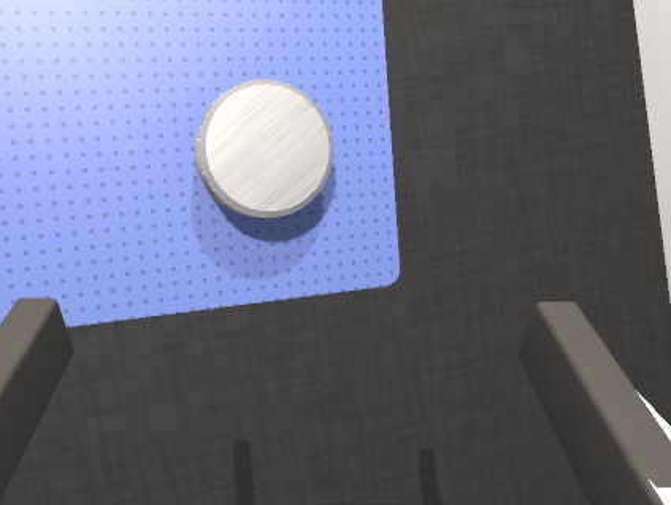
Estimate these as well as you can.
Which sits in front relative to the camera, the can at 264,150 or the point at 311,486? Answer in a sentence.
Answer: Between the can at 264,150 and the point at 311,486, the one closer to the camera is the can at 264,150.
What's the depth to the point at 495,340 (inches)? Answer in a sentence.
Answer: The depth of the point at 495,340 is 16.0 inches.
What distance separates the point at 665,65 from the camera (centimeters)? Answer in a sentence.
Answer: The point at 665,65 is at a depth of 59.9 centimeters.
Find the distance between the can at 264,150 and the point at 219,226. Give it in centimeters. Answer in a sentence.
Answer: The can at 264,150 and the point at 219,226 are 6.3 centimeters apart.
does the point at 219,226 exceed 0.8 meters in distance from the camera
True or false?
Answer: False.
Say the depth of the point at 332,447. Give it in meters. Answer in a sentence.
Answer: The point at 332,447 sits 0.368 meters from the camera.
